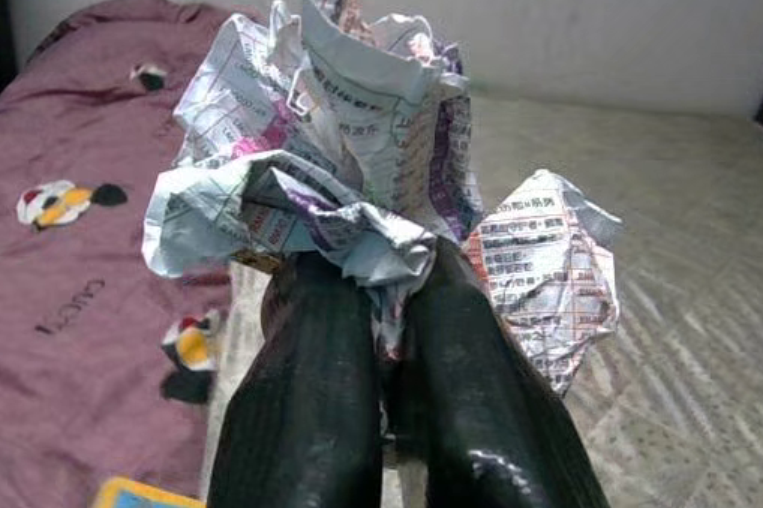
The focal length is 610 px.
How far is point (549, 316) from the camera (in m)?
0.109
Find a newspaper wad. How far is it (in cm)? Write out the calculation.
Pixel: (541, 258)
Edge pixels: (496, 210), (612, 331)
Apparent size = √((612 - 496)² + (331 - 210)²) = 168 px
Physical size ≈ 3.0 cm
Distance from the camera = focal length · physical size / apparent size = 610 · 3.0 / 168 = 10.9 cm
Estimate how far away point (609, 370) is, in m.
0.680
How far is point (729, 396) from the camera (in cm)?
66.6
